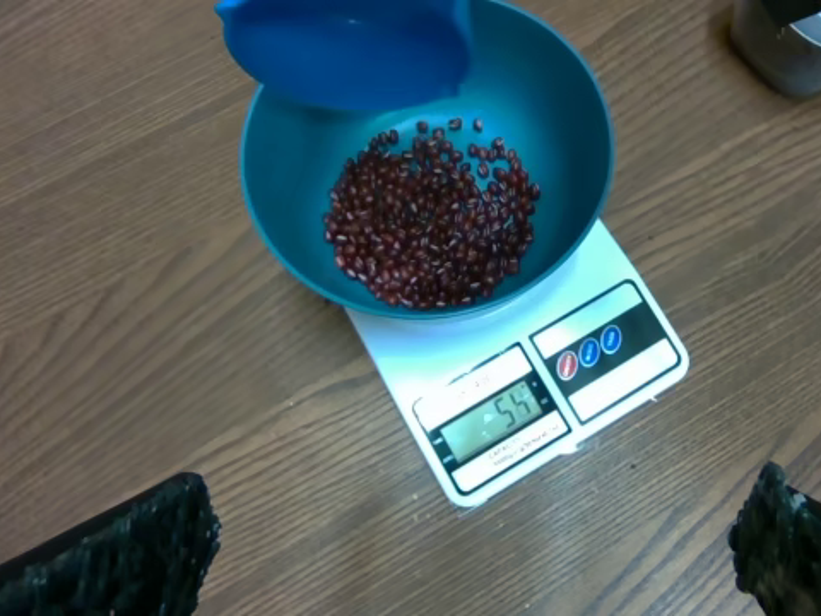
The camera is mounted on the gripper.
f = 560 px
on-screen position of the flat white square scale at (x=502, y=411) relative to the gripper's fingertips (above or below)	above
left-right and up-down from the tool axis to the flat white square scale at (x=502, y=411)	right: 0.4 inches, down: 4.2 inches
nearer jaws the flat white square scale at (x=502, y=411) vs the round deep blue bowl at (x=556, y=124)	the flat white square scale
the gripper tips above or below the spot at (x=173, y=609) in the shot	above
